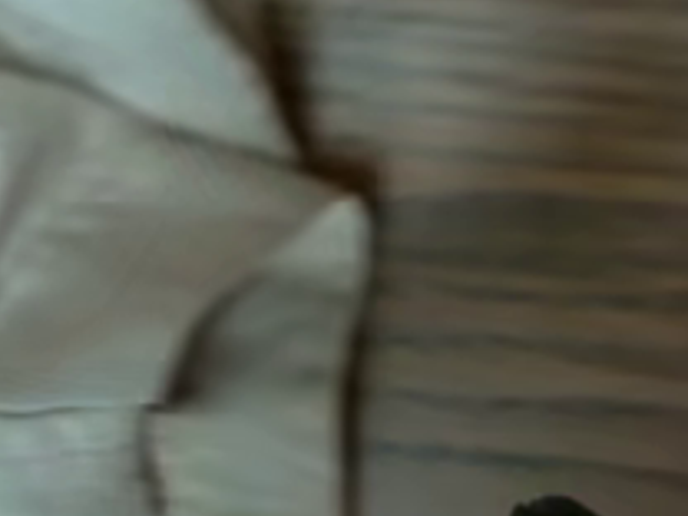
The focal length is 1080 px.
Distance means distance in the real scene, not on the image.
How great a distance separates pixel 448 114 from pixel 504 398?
0.039 m

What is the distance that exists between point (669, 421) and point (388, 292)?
0.039 m

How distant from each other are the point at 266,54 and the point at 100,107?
25 mm

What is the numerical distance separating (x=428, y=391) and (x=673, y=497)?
0.034 metres

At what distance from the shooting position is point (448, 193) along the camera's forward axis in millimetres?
148

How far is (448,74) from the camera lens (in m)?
0.144

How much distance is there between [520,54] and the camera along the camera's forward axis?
14.2 cm

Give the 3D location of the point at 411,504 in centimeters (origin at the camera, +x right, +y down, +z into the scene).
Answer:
(0.9, 3.5, 15.9)

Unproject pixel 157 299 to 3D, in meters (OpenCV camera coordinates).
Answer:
(-0.026, 0.006, 0.146)

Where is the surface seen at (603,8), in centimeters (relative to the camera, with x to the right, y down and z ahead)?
(3.2, -3.1, 13.9)

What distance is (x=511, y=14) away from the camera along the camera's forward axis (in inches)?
5.54

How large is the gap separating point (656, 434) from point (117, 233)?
76mm

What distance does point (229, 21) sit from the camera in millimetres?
143

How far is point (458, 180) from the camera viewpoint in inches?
5.79

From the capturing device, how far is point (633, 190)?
5.68 inches

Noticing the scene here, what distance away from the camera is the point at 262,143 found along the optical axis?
0.485 ft

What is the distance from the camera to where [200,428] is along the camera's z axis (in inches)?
6.25
